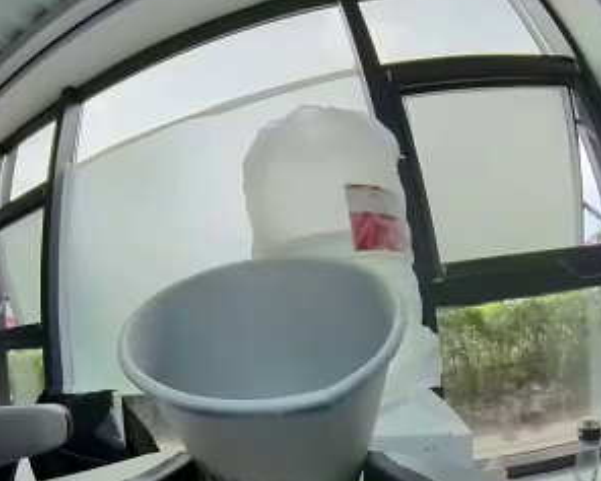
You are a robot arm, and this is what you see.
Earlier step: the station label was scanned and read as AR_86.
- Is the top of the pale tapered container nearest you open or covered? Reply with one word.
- Open
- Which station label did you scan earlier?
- Station label AR_86
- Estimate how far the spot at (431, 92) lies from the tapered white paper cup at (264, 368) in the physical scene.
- 138.4 centimeters
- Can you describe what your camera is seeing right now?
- A pale, tapered cup-like container is close to the camera, with a large translucent white object bearing a red and white label behind it and dark-framed windows in the background.
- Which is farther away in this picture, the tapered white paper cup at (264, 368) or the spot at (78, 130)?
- The spot at (78, 130)
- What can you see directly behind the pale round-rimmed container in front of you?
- A large translucent white object with a red and white label is behind it.
